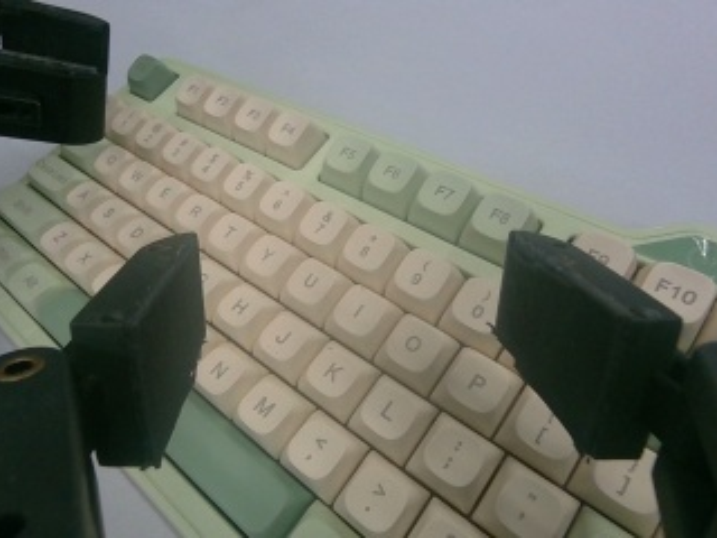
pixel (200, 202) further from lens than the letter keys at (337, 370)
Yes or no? Yes.
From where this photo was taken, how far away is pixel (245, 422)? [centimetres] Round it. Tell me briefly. The camera sees pixel (245, 422) at a depth of 13 centimetres.
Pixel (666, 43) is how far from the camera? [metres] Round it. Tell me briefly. In this image, the depth of pixel (666, 43) is roughly 0.24 metres.
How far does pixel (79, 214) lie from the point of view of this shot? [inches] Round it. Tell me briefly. The distance between the lens and pixel (79, 214) is 7 inches.
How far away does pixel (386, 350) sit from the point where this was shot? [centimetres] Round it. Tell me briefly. Looking through the camera, pixel (386, 350) is about 14 centimetres away.
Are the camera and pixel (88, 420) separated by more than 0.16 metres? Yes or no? No.
